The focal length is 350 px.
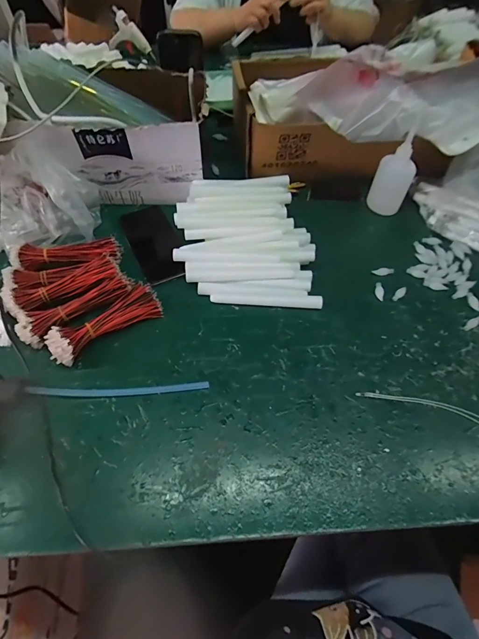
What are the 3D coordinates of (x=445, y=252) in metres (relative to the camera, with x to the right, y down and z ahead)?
(0.320, -0.105, 0.548)

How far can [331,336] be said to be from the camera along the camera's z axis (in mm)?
463

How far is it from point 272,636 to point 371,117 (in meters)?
0.749

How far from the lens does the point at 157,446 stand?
384mm

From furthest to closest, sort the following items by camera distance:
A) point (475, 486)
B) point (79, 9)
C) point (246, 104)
point (79, 9) → point (246, 104) → point (475, 486)

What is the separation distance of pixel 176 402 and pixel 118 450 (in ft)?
0.254

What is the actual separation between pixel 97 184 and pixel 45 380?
0.327 m

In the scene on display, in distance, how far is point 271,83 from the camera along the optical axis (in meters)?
0.656

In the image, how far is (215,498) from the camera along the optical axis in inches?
14.09

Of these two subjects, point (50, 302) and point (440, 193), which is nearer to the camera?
point (50, 302)

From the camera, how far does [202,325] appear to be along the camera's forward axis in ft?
1.540

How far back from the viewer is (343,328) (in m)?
0.471

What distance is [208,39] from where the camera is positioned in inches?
37.89

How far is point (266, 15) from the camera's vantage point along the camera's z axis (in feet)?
2.619

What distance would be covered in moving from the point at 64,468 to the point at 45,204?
0.354 metres

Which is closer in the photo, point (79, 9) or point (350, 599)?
point (350, 599)

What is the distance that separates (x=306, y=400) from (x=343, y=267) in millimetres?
224

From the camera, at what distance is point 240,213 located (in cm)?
54.5

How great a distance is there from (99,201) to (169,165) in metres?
0.139

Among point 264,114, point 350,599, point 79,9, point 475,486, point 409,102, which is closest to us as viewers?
point 475,486

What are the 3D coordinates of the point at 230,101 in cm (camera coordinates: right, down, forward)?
(-1.7, -44.0, 71.5)

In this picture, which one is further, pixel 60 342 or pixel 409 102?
pixel 409 102

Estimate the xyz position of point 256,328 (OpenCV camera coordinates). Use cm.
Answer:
(2.2, 1.2, 46.9)
